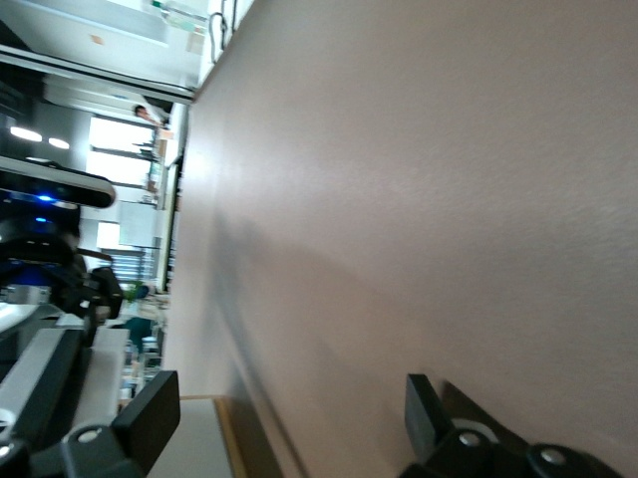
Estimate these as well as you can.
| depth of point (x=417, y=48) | 17.9 centimetres |
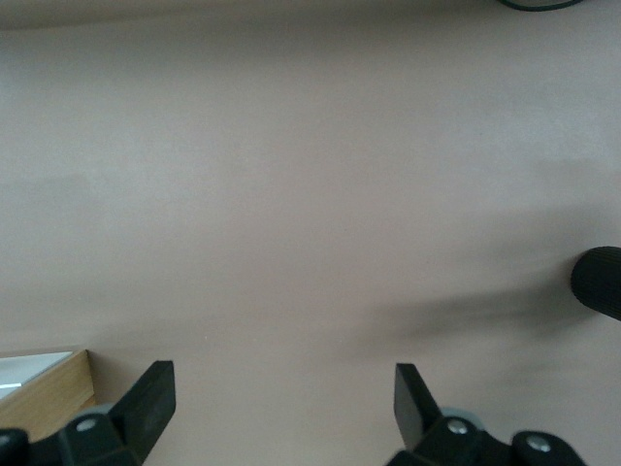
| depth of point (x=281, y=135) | 54.2 centimetres |
